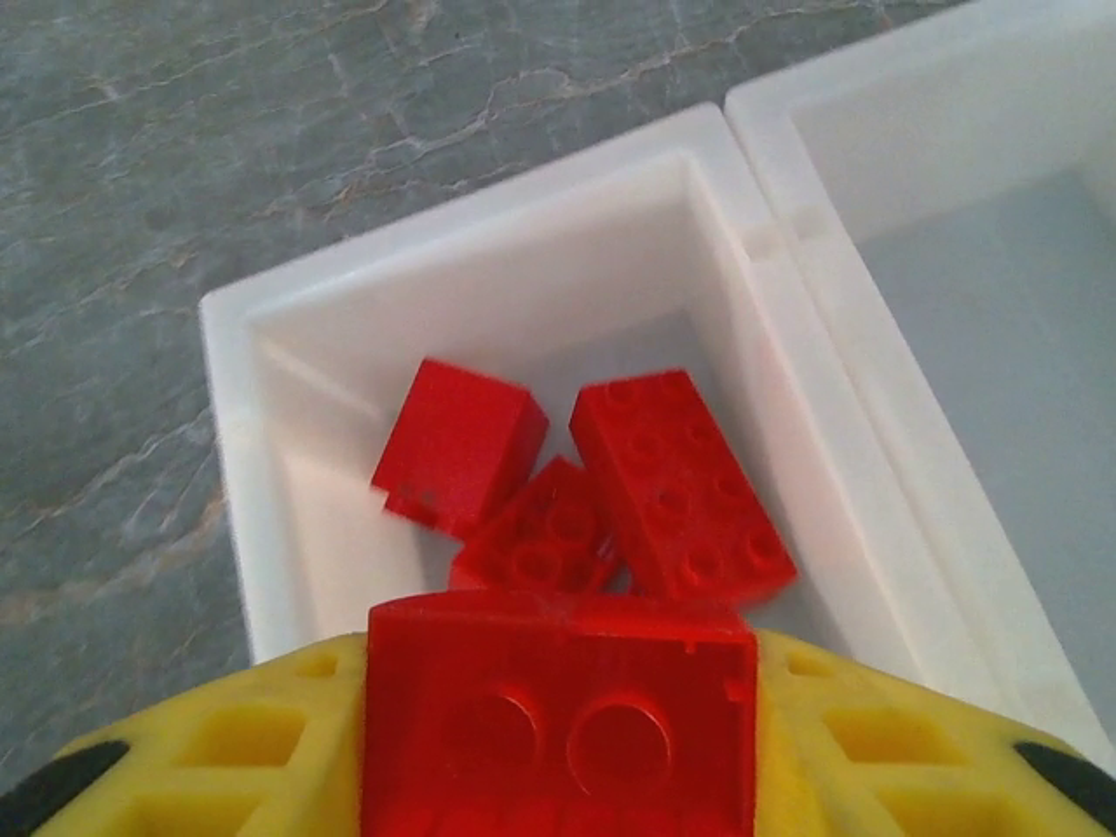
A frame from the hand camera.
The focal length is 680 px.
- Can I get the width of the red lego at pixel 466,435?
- I'd put it at 1.5 inches.
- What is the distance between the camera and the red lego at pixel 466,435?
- Roughly 6.9 inches from the viewpoint.
